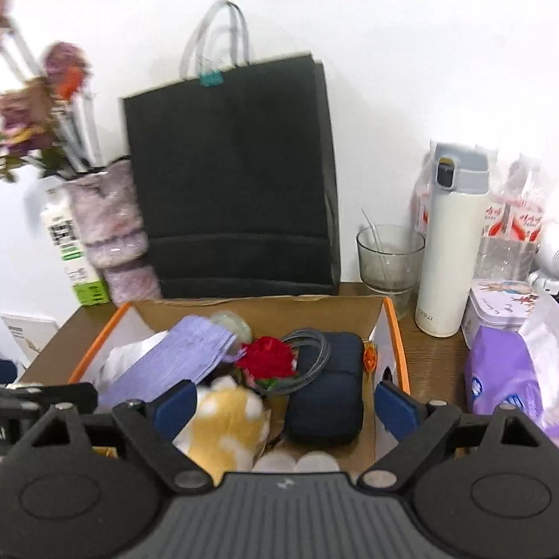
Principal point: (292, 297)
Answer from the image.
How many inches is the purple tissue pack from the camera along each axis? The axes are x right, y down, z forward; give signed x, y, z.

[7.5, 2.4, 9.0]

xyz of the navy pouch relative to the camera, in inches, axes x right, y down, z forward.

[1.4, 3.2, 11.6]

Output the position of the yellow-and-white plush toy relative to the camera: x, y, z in inches, axes x right, y down, z forward.

[-1.9, 3.6, 9.5]

